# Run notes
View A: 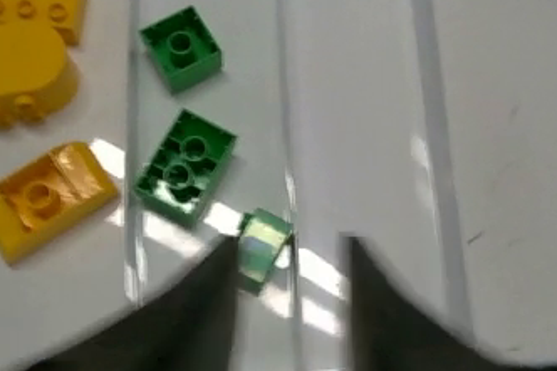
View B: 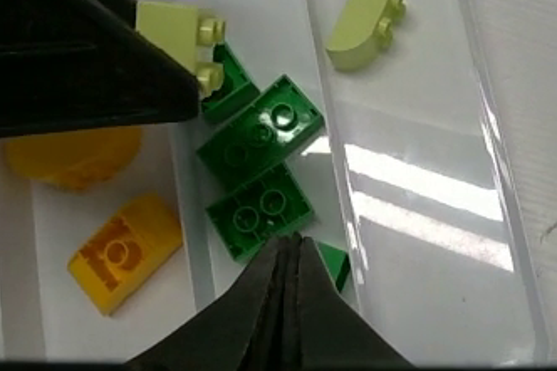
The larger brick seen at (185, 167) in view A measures 1.4 in across.
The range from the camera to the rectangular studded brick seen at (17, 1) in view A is 13.2 in.
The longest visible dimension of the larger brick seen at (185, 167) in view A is 2.1 in.
